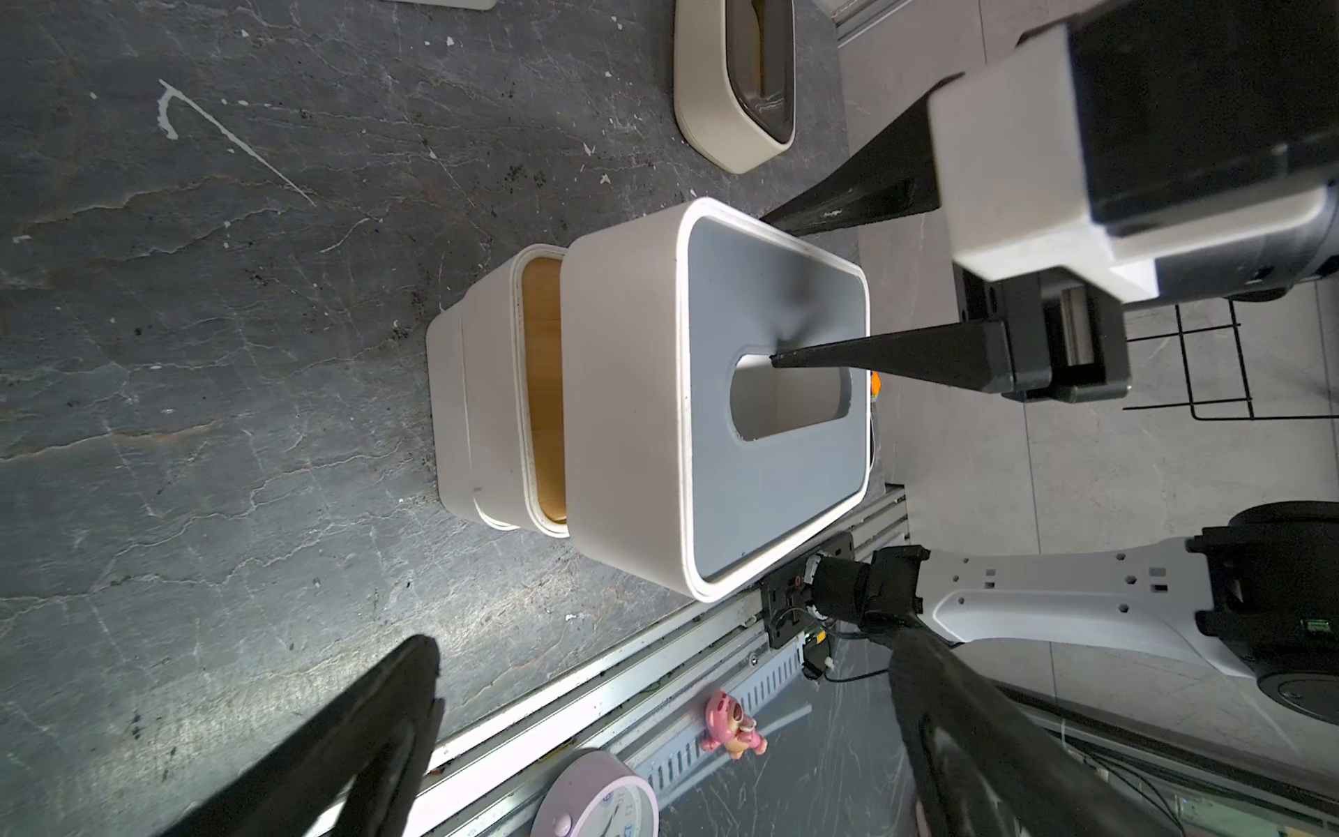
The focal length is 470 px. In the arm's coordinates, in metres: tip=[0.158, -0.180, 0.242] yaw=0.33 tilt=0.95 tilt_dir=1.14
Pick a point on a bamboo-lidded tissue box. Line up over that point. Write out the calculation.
Bamboo-lidded tissue box: pixel (493, 391)
Going straight down, the gripper lands at: (380, 551)
Offset right in the picture ≈ 0.018 m
Offset up in the picture ≈ 0.073 m
Picture right, in the arm's axes = (cos(yaw), sin(yaw)) = (cos(0.33), sin(0.33)) = (0.946, 0.324)
Picture up, in the arm's axes = (-sin(yaw), cos(yaw)) = (-0.324, 0.946)
Move = offset right × picture right + offset up × picture up = 0.018 × (0.946, 0.324) + 0.073 × (-0.324, 0.946) = (-0.007, 0.075) m
Target = tip + move = (0.158, -0.180) + (-0.007, 0.075) = (0.151, -0.105) m
Length of the move = √((-0.007)² + 0.075²) = 0.075 m
Lined up to begin with (within 0.02 m)? 0.075 ≥ 0.02, so no
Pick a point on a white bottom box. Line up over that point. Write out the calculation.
White bottom box: pixel (448, 406)
Going straight down, the gripper lands at: (380, 551)
Offset right in the picture ≈ 0.019 m
Offset up in the picture ≈ 0.074 m
Picture right, in the arm's axes = (cos(yaw), sin(yaw)) = (cos(0.33), sin(0.33)) = (0.946, 0.324)
Picture up, in the arm's axes = (-sin(yaw), cos(yaw)) = (-0.324, 0.946)
Move = offset right × picture right + offset up × picture up = 0.019 × (0.946, 0.324) + 0.074 × (-0.324, 0.946) = (-0.006, 0.076) m
Target = tip + move = (0.158, -0.180) + (-0.006, 0.076) = (0.152, -0.104) m
Length of the move = √((-0.006)² + 0.076²) = 0.076 m
Lined up to begin with (within 0.02 m)? 0.076 ≥ 0.02, so no
